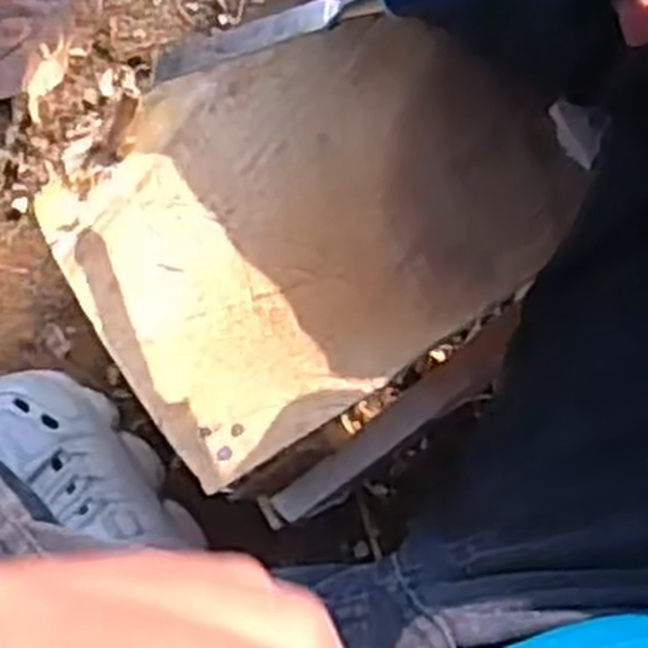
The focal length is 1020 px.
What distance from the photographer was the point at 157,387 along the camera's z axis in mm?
457

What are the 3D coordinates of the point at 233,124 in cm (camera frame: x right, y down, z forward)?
(-4.0, -9.0, 45.4)

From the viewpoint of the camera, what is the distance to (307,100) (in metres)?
0.45

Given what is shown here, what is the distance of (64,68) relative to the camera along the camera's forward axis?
722mm

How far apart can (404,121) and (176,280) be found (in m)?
0.12

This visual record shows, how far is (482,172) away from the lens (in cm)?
43.5

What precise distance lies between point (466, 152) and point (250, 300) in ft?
0.37

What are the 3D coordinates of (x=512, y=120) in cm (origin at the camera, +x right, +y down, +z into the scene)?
(8.2, -8.9, 43.3)

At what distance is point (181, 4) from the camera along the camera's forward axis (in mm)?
709

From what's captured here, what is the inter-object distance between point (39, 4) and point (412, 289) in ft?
1.45

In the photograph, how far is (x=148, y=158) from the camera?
462 millimetres

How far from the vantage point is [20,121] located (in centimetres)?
71.8

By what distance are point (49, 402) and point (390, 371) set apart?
289 mm

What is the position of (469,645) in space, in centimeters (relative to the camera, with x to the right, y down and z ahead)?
(5.2, 11.1, 37.1)

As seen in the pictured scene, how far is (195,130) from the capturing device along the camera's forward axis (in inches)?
18.03

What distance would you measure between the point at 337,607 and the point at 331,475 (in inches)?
4.82

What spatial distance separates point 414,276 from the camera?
43.8cm
